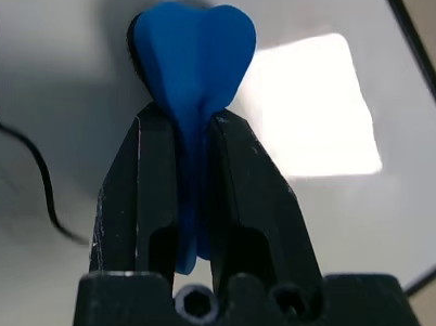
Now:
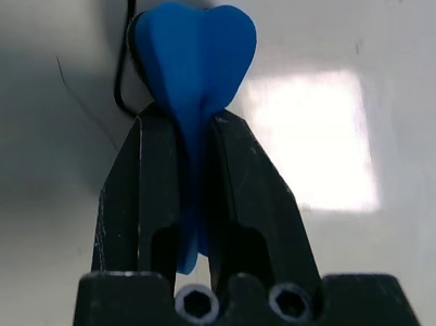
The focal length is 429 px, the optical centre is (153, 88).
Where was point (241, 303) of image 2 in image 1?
on the gripper
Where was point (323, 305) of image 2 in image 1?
on the gripper
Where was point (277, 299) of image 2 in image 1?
on the gripper
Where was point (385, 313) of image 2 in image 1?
on the gripper
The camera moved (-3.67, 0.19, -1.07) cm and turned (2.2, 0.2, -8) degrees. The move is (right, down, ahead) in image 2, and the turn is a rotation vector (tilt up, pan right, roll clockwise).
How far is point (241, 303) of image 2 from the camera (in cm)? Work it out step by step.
In image 1: it moves with the camera, so can't triangulate
Estimated depth ≈ 6.1 cm
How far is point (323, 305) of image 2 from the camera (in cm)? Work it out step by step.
In image 1: it moves with the camera, so can't triangulate
Estimated depth ≈ 6.1 cm
